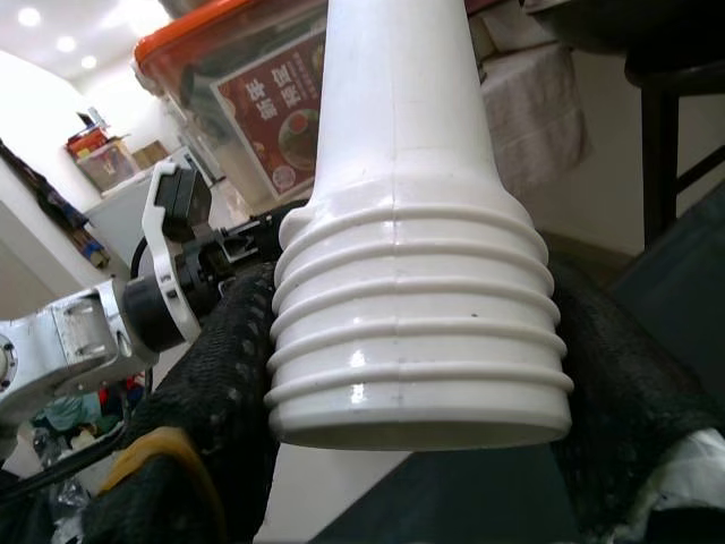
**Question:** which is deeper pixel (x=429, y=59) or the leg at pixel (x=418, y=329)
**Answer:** pixel (x=429, y=59)

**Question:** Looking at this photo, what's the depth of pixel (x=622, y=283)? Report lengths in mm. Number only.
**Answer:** 202

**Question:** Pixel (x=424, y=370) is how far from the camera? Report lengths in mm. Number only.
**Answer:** 56

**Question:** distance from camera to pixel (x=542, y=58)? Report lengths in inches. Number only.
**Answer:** 29.2

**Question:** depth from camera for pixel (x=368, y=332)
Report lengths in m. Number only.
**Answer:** 0.059

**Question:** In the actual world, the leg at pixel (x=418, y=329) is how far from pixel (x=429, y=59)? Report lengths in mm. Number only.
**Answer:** 53

